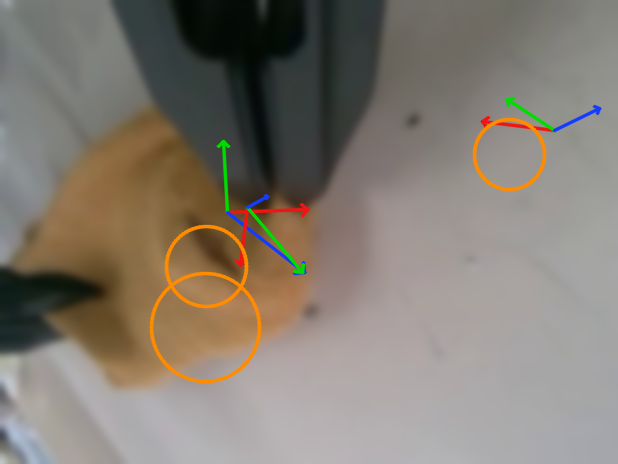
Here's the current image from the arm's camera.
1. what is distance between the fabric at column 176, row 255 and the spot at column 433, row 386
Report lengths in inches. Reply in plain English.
Around 2.9 inches.
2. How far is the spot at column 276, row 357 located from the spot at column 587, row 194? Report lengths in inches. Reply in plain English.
That's roughly 4.0 inches.
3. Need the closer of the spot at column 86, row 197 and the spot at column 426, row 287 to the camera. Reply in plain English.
Pretty sure it's the spot at column 426, row 287.
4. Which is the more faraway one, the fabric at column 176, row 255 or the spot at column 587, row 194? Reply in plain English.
It would be the fabric at column 176, row 255.
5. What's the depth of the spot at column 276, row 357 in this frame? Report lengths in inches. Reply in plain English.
It's about 5.6 inches away.
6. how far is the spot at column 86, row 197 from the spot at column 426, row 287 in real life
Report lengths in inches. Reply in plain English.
Straight line: 4.6 inches.
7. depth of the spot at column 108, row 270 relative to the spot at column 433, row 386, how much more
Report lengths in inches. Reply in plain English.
By about 2.8 inches.
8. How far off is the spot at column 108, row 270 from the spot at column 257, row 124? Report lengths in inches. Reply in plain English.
Just about 5.3 inches.
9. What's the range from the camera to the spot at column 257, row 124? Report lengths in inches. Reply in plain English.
I'd say 2.9 inches.
